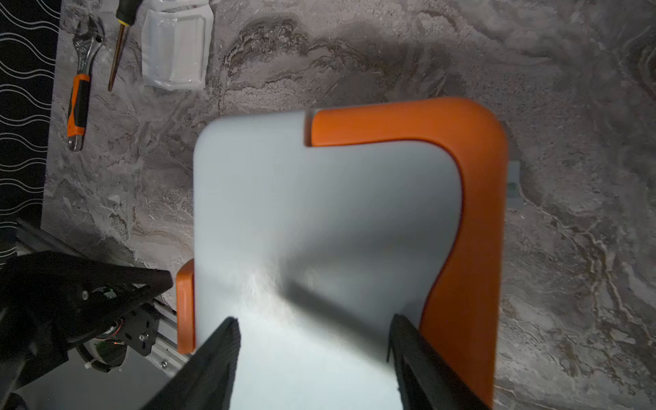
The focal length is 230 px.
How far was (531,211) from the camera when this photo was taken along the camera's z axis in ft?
0.68

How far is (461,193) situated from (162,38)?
410 millimetres

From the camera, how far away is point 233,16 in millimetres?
286

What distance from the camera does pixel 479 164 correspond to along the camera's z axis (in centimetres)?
8.2

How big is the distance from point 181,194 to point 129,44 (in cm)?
22.7

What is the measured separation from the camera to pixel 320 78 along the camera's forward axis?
0.845ft

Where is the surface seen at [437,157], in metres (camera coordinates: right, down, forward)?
(0.044, -0.015, 0.085)

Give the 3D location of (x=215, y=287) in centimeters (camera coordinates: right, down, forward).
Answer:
(-5.4, 4.3, 12.3)

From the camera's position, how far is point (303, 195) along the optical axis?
10.2 centimetres

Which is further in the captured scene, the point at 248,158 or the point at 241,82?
the point at 241,82

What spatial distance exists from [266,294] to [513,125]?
0.811 feet

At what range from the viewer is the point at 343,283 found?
9.9 cm

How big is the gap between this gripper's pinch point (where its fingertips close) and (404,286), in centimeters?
3.9

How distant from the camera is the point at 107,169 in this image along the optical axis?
1.204ft

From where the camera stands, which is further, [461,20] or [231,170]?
[461,20]

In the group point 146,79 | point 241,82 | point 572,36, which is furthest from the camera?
point 146,79

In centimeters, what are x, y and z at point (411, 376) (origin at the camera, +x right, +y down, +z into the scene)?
(3.3, 5.7, 8.0)

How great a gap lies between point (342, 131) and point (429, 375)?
0.08m

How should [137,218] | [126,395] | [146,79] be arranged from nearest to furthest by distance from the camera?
1. [146,79]
2. [137,218]
3. [126,395]

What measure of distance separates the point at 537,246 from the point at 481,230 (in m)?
0.19

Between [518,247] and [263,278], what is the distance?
0.23 meters

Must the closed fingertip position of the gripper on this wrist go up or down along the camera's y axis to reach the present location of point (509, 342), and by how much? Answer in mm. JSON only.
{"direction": "down", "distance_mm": 73}

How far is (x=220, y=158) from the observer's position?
0.12 meters

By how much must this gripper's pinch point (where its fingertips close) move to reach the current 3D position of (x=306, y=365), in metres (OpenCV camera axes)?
(-0.006, 0.022, 0.013)

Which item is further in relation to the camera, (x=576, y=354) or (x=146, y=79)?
(x=146, y=79)

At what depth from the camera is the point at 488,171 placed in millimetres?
81

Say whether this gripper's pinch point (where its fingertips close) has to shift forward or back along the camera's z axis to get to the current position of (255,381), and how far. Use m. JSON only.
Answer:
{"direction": "forward", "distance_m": 0.024}
